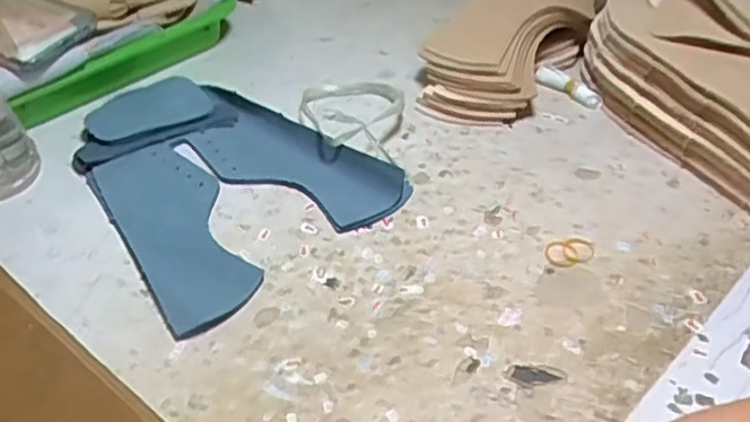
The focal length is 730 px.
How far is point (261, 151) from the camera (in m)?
0.524
